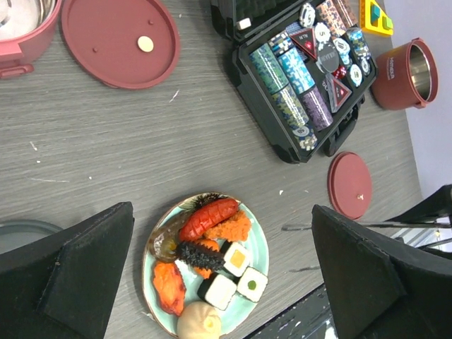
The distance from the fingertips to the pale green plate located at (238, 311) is 34.3 cm.
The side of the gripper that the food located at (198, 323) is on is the left.
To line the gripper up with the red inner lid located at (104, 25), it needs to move 15.0 cm to the left.
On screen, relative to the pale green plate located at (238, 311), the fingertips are higher.
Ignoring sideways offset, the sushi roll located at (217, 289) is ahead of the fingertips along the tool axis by 5.7 cm.
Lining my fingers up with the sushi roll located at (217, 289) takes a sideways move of 1.0 cm to the left.
